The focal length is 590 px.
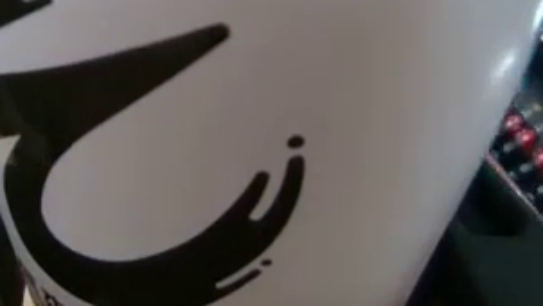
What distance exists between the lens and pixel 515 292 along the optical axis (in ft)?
0.267

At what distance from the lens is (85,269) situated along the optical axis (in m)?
0.068

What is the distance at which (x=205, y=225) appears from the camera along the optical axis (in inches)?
2.44

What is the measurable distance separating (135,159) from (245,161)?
0.011 metres

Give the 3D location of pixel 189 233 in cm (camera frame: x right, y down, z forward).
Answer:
(-0.9, 0.8, 6.2)

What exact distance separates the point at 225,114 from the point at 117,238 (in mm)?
20

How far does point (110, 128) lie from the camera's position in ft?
0.179

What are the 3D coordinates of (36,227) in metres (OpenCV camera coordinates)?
(-0.027, 0.009, 0.066)

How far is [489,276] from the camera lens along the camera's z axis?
3.26 inches

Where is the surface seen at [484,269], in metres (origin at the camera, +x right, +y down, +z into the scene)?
(0.026, 0.014, 0.084)

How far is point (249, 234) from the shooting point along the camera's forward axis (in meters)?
0.063

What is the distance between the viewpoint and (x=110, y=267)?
6.7cm

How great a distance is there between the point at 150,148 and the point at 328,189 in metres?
0.018

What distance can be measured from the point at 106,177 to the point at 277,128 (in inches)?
0.70

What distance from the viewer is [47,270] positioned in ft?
0.231

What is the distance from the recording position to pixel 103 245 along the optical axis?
0.065 m
